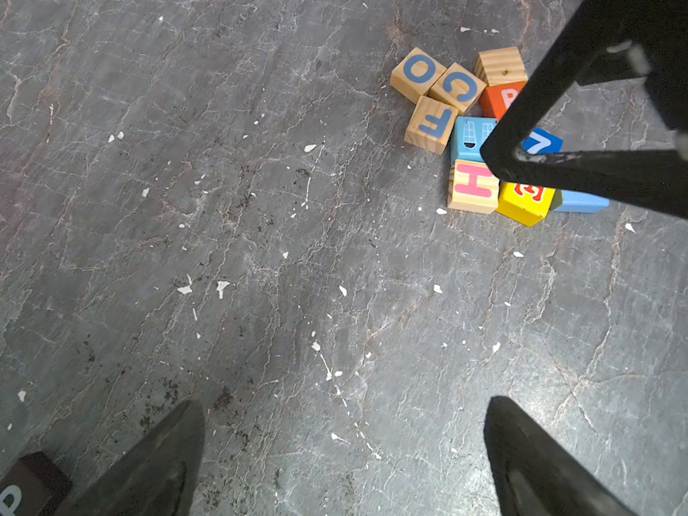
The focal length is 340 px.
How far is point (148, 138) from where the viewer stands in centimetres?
25.5

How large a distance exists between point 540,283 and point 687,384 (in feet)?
0.32

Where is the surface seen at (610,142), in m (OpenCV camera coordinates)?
(0.196, -0.080, 0.245)

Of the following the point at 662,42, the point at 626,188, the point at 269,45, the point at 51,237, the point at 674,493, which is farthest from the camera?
the point at 269,45

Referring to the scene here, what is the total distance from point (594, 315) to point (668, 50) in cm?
19.5

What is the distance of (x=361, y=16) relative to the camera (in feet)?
0.90

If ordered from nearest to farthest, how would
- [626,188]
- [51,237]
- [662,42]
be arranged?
[662,42] < [626,188] < [51,237]

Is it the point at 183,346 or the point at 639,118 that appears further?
the point at 639,118

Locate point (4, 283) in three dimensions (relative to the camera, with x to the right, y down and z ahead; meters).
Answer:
(-0.229, 0.015, 0.233)

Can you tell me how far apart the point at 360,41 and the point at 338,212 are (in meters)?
0.14

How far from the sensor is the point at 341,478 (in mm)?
206

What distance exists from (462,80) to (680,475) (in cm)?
26.1

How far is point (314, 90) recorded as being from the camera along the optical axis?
0.26 metres

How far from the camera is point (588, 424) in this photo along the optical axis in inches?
8.21

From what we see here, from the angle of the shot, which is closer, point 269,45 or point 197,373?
point 197,373

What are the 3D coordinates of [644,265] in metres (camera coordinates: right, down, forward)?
(0.199, 0.004, 0.227)

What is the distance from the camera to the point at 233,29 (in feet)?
0.90

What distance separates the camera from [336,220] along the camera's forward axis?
238 millimetres

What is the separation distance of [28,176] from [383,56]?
28.3cm

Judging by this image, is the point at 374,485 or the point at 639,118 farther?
the point at 639,118

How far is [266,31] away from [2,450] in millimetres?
321

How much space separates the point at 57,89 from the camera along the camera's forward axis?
265 mm

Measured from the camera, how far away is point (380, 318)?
0.22 meters
